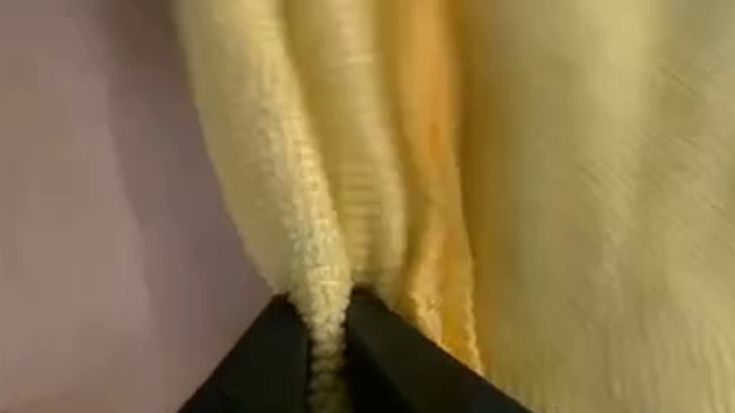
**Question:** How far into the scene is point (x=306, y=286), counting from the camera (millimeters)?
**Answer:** 97

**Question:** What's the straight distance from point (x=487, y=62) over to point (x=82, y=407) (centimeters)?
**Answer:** 8.6

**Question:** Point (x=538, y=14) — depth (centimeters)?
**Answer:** 11.4

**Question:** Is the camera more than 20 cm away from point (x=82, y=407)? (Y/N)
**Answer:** N.

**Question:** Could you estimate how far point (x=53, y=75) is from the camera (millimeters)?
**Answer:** 115

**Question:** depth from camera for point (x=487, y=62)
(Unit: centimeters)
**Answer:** 11.5

